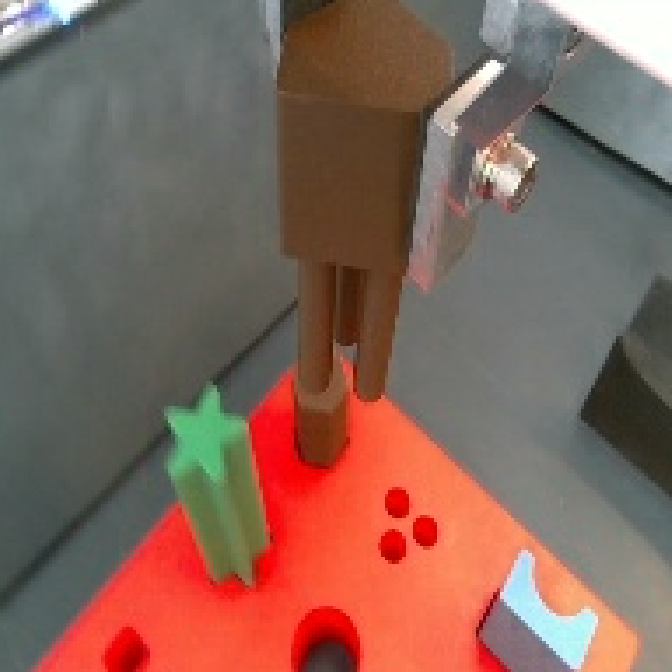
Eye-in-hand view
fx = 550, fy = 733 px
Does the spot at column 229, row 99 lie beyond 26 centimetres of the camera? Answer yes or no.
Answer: Yes
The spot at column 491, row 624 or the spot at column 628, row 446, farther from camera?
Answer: The spot at column 628, row 446 is farther.
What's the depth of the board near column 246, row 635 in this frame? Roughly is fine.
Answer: The board near column 246, row 635 sits about 30 centimetres away.
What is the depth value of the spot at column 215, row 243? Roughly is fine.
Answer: Looks like 42 centimetres.
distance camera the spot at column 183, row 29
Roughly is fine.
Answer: The spot at column 183, row 29 sits about 40 centimetres away.
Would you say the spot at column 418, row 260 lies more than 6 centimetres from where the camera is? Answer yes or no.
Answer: Yes
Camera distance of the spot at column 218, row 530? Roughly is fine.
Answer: Estimated at 27 centimetres.
